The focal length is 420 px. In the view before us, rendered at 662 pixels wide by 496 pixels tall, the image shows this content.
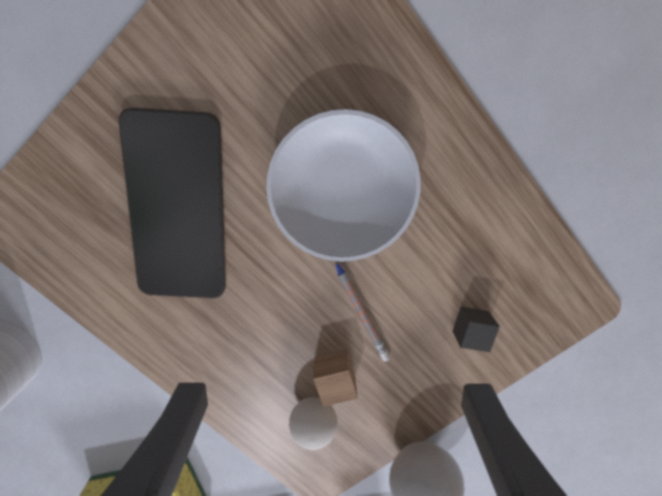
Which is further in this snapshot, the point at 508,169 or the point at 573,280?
the point at 573,280

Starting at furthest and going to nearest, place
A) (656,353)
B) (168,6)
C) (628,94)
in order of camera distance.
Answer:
(656,353)
(628,94)
(168,6)

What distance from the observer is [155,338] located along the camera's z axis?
0.363 metres

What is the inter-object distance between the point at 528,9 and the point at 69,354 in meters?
0.447

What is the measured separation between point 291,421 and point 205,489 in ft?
0.498

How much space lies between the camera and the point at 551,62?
289mm

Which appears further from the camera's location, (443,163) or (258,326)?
(258,326)

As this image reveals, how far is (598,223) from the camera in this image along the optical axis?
33.1 centimetres

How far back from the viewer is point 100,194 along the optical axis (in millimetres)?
317

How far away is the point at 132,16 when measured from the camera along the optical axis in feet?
0.907

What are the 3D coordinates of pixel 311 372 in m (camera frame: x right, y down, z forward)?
(-0.017, 0.111, 0.377)

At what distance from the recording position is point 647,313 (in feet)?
1.182

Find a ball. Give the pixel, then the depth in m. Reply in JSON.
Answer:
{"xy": [312, 424], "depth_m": 0.350}

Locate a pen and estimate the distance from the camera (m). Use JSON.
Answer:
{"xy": [362, 312], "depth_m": 0.347}

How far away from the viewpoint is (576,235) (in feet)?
1.096

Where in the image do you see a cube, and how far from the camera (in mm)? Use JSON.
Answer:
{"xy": [334, 377], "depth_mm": 343}

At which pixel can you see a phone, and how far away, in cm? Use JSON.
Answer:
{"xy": [175, 200], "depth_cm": 31.1}

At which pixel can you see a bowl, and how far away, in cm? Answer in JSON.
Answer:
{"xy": [343, 185], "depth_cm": 31.2}

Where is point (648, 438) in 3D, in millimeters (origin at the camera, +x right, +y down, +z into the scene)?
(308, 185, 411)

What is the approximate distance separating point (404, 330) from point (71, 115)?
0.991 ft

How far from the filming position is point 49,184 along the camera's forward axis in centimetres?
31.4

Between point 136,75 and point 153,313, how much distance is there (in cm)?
18.5
